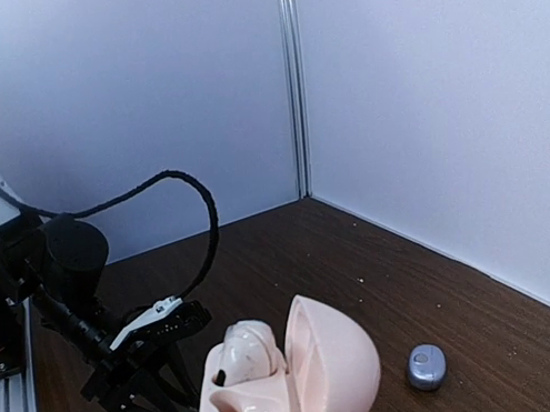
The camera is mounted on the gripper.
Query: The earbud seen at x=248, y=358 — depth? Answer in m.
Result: Roughly 0.085 m.
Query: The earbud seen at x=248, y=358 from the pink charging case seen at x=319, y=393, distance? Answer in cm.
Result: About 2.0 cm, straight-line.
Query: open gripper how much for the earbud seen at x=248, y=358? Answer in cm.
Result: Something like 1.3 cm.
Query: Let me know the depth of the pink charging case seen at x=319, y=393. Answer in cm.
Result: Looks like 7.1 cm.
